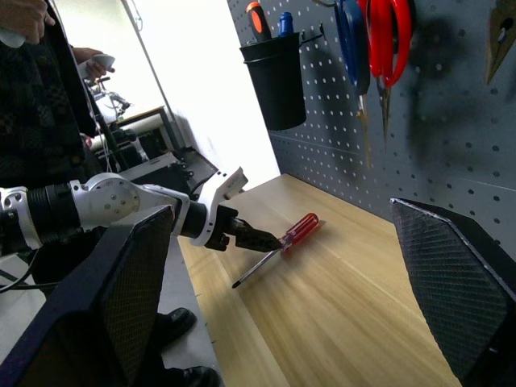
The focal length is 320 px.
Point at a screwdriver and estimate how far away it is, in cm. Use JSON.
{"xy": [301, 229], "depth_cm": 49.6}
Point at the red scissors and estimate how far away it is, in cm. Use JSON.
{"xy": [376, 42], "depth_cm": 27.6}
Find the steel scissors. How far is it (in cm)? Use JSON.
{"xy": [350, 20], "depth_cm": 27.0}
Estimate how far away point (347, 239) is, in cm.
46.8
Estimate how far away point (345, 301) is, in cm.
36.1
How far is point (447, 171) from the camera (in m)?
0.335
